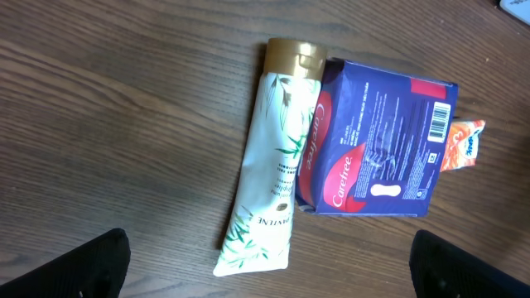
If the colourful packet at pixel <466, 129> were knocked directly away from the tube, would it slide toward the right or left edge of the picture?
right
If the colourful packet at pixel <466, 129> were exchanged with the tube, would the colourful packet at pixel <466, 129> have to travel rightward in the camera's view?
no
